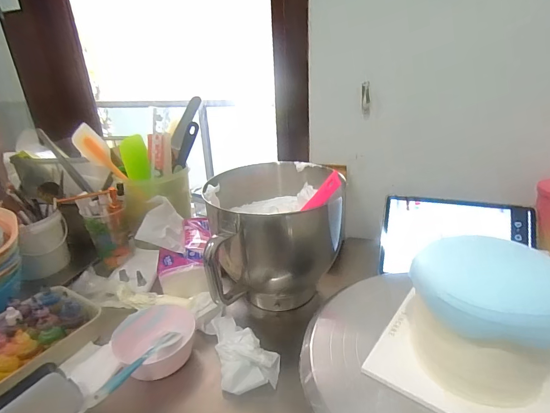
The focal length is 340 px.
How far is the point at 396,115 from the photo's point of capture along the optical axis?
795 millimetres

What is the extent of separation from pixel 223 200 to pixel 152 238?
0.153 m

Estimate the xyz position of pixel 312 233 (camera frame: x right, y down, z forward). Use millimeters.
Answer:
(60, 44, 541)

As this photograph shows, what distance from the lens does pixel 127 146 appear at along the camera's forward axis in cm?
70.9

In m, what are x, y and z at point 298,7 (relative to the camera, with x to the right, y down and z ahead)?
(0.048, -0.402, 0.684)

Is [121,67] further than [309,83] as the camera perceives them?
Yes

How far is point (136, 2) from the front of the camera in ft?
3.498

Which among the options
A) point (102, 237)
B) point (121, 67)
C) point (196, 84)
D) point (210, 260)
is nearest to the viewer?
point (210, 260)

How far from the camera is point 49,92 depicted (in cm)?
96.6

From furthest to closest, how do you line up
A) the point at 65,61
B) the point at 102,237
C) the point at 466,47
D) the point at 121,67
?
1. the point at 121,67
2. the point at 65,61
3. the point at 466,47
4. the point at 102,237

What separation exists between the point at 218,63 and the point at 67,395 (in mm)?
1141

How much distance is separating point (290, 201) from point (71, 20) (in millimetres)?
854

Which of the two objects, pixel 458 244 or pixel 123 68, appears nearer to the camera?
pixel 458 244

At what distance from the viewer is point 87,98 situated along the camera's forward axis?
3.411ft

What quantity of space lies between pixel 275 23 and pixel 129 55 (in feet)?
1.863

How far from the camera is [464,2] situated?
735 millimetres

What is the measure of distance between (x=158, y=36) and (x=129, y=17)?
0.330 ft

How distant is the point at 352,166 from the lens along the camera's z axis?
779 mm

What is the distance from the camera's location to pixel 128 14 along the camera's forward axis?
3.487 ft

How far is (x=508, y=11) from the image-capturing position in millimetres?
722

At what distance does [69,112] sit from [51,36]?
8.09 inches

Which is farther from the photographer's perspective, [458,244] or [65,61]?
[65,61]

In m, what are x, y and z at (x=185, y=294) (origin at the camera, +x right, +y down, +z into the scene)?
(-0.161, 0.159, 0.609)
